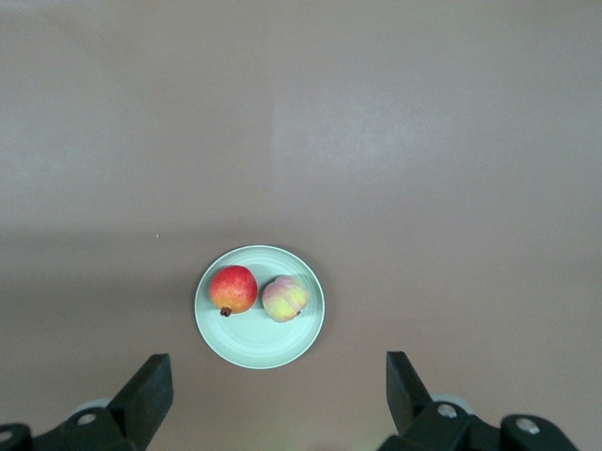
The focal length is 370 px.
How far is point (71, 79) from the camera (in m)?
0.594
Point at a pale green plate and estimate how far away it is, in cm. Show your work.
Position in the image: (247, 338)
Edge pixels: (195, 307), (324, 307)
Apparent size = 324 − 195 = 129 px
Actual size ≈ 22.4 cm
Distance from the camera = focal length × actual size ÷ apparent size = 370 × 22.4 ÷ 129 = 64.2 cm
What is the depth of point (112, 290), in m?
0.643
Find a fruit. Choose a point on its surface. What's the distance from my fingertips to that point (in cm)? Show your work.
Where the fingertips would meet: pixel (279, 359), depth ≈ 16.4 cm
Fruit: pixel (232, 290), depth ≈ 57.5 cm
Ahead = object depth − fingertip depth = 57.5 − 16.4 = 41.1 cm
Right of the fingertips ≈ -10.0 cm
Down from the fingertips ≈ 4.1 cm
Straight-line distance = √(ahead² + right² + down²) = √(41.1² + (-10.0)² + 4.1²) = 42.5 cm
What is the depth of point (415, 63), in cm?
60.7
